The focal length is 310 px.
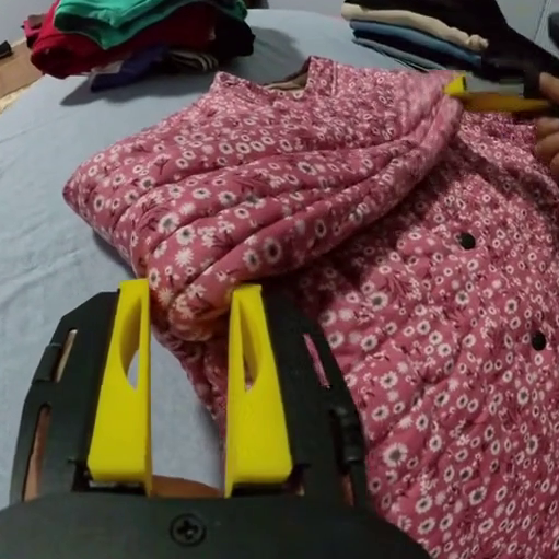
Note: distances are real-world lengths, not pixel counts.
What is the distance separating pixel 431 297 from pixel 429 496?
164 mm

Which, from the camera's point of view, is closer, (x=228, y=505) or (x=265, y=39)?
(x=228, y=505)

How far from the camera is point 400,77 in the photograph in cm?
49.0

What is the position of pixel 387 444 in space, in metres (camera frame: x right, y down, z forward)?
(0.082, 0.111, 0.197)

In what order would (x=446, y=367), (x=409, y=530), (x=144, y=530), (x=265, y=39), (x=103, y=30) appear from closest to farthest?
(x=144, y=530) → (x=409, y=530) → (x=446, y=367) → (x=103, y=30) → (x=265, y=39)

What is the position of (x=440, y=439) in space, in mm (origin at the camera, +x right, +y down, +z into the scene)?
(130, 115, 207)

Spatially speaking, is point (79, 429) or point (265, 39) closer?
point (79, 429)

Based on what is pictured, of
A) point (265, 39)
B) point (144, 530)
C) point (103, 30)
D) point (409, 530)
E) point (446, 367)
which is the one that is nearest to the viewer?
point (144, 530)

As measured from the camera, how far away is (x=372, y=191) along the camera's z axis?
0.861 ft

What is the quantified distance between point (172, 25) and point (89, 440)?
0.620m

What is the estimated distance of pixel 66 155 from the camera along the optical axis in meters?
0.348

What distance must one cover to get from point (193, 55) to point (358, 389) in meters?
0.587

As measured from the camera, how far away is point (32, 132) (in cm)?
37.4

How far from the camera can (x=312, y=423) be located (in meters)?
0.076

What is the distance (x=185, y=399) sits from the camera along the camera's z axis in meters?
0.222

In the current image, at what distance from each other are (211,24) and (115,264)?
500mm

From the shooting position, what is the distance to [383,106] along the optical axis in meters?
0.439

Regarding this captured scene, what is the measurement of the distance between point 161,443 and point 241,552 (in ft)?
0.641

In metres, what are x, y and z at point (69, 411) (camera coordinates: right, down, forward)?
(-0.050, 0.033, 0.059)

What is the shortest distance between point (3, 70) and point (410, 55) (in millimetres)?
2479

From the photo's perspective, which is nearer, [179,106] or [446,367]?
[446,367]

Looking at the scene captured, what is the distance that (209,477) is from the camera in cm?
19.7

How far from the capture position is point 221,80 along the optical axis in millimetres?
399
